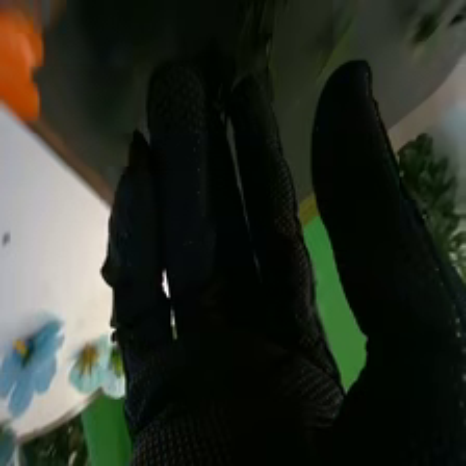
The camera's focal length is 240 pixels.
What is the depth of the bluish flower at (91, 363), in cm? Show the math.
Actual span ≈ 3.1 cm
Endpoints: (77, 359), (104, 368)
Span in the image = √((104 − 77)² + (368 − 359)²) = 28 px
Depth = focal length × actual span ÷ span in the image = 240 × 3.1 ÷ 28 = 26.6 cm
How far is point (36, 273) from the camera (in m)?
0.152
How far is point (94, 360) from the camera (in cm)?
27.1
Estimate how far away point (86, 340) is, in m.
0.264
